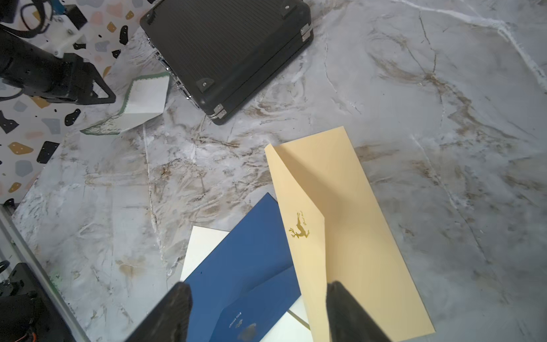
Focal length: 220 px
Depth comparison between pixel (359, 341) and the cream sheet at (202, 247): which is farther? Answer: cream sheet at (202, 247)
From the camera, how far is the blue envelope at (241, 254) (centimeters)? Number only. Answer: 28.3
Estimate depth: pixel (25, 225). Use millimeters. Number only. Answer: 428
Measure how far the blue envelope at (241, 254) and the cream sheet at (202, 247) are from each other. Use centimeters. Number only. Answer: 6.1
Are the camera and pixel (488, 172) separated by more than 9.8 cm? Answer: Yes
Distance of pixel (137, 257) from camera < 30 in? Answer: Yes
